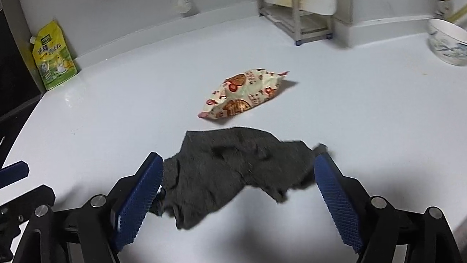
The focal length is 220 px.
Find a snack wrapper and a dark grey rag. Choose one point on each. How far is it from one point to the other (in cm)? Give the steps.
Snack wrapper: pixel (250, 88), depth ~ 26.5 cm
Dark grey rag: pixel (214, 164), depth ~ 19.3 cm
Gap across the image ~ 8.1 cm
Depth gap = 26.5 - 19.3 = 7.2 cm
Distance = sqrt(gap across the image**2 + depth gap**2) = sqrt(8.1**2 + 7.2**2) = 10.8 cm
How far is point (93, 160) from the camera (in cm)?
23.9
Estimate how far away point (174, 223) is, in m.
0.17
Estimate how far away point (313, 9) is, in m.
0.31
